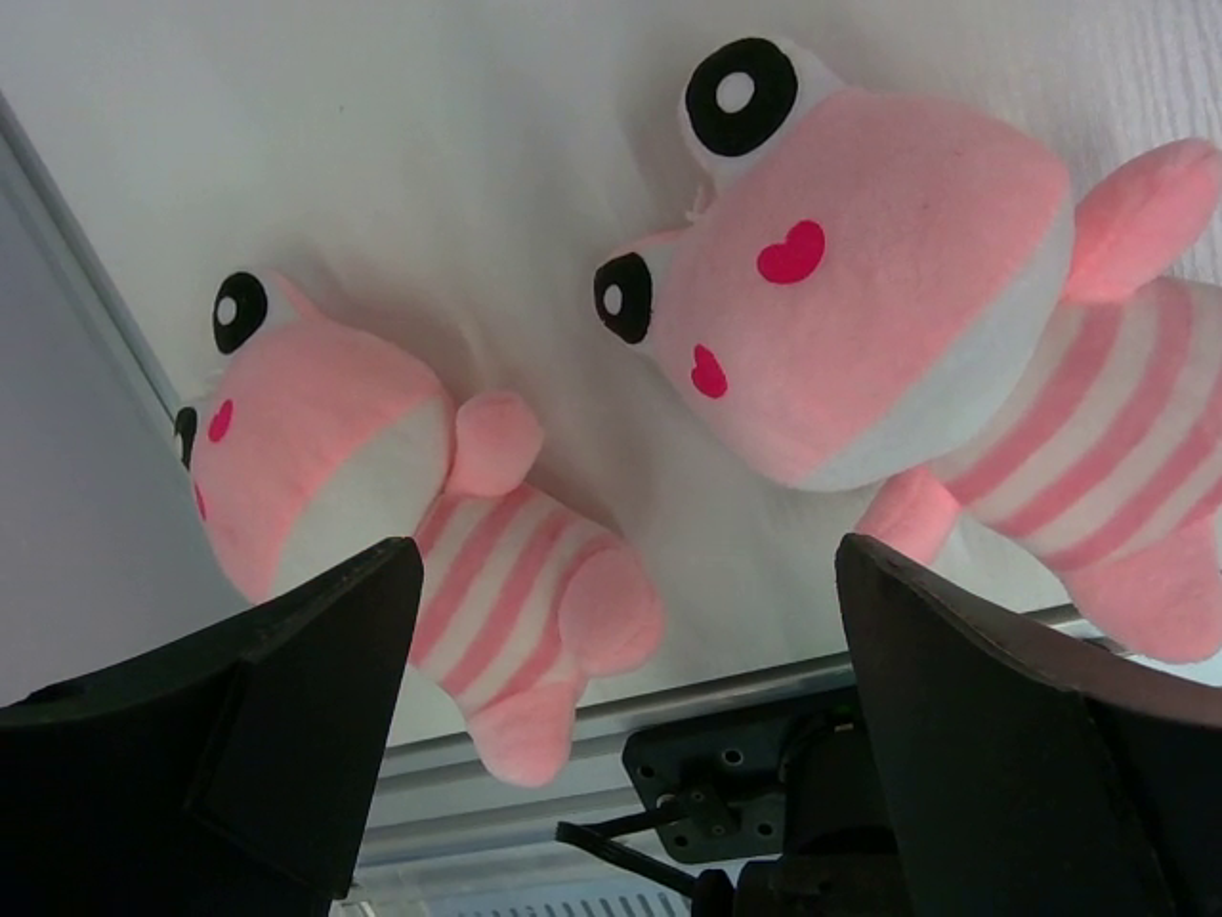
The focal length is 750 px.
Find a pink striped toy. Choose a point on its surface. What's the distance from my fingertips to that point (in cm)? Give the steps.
Where the fingertips would meet: at (625, 555), depth ≈ 14.9 cm
Pink striped toy: at (329, 444), depth ≈ 22.7 cm
Ahead = object depth - fingertip depth = 22.7 - 14.9 = 7.8 cm
Right of the fingertips ≈ -9.0 cm
Down from the fingertips ≈ -2.4 cm
Total distance = sqrt(ahead^2 + right^2 + down^2) = sqrt(7.8^2 + (-9.0)^2 + (-2.4)^2) = 12.1 cm
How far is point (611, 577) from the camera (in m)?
0.240
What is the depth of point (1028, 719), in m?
0.077
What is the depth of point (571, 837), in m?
0.274
